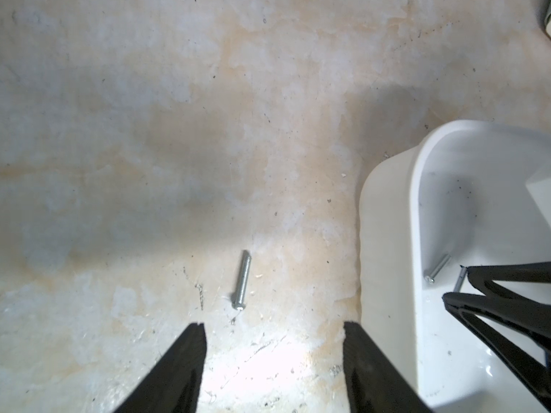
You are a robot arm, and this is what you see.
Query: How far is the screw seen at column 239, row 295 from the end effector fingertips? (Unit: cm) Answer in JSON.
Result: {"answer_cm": 7.4}
